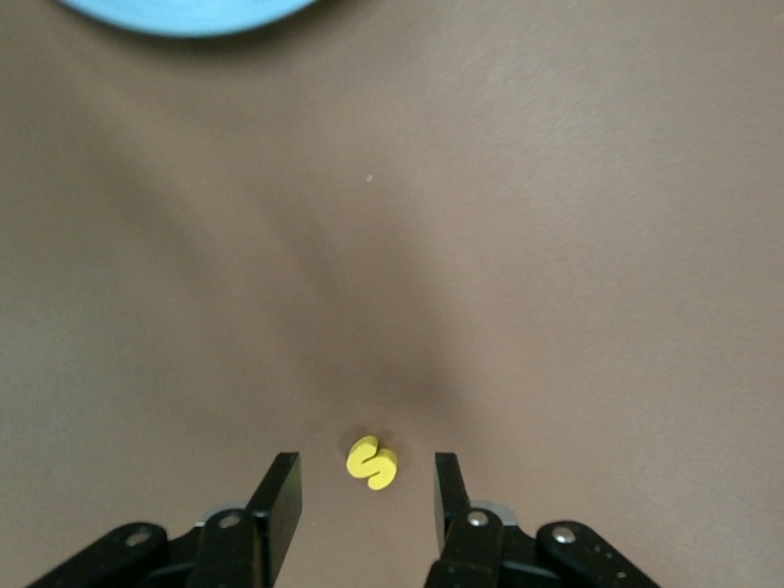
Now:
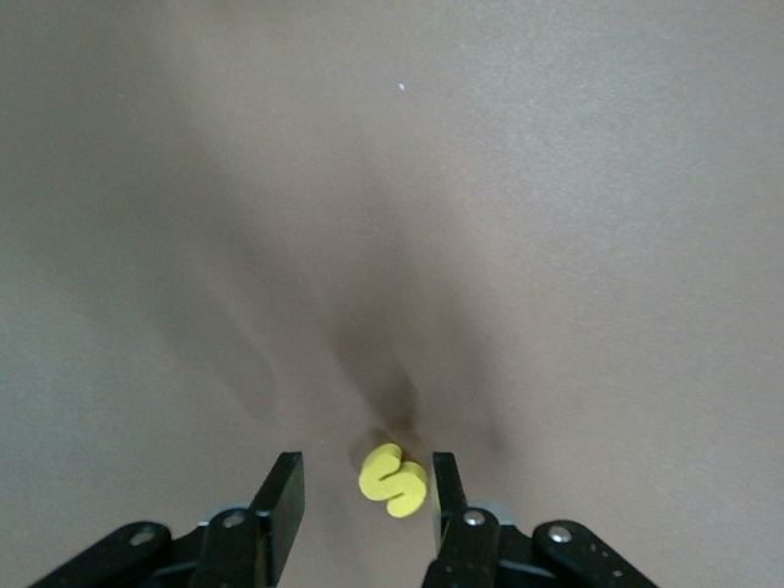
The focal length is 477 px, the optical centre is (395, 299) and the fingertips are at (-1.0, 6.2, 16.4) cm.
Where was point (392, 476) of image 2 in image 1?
[371, 459]
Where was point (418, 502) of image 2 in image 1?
[390, 478]
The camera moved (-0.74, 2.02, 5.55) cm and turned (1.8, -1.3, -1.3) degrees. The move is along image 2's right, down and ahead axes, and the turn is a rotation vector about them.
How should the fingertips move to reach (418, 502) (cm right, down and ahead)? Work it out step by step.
Match in image 1: (390, 478)
Lens distortion: small
Without the rotation = (390, 478) rotated by (-1.8, 1.3, 1.3) degrees = (397, 495)
Disparity in x = 397 - 418 = -21 px
Pixels from centre = 397 - 395 = 2 px
Depth = (focal length * move right - pixels from centre * move ahead) / disparity = (477 * (-0.74) - 2 * 5.55) / (-21) = (-352.98 - 11.1) / (-21) = -364.08 / (-21) = 17.3 cm
Right of the camera = (x - centre x) * depth / focal length = (418 - 395) * 17.3 / 477 = 0.8 cm
Down from the camera = (y - centre y) * depth / focal length = (502 - 299) * 17.3 / 477 = 7.4 cm
Offset = (right, down, depth) - fingertips = (0.8, 7.4, 17.3) - (-1.0, 6.2, 16.4) = (1.8, 1.2, 0.9) cm
If I closed now, would that point be between the fingertips? maybe
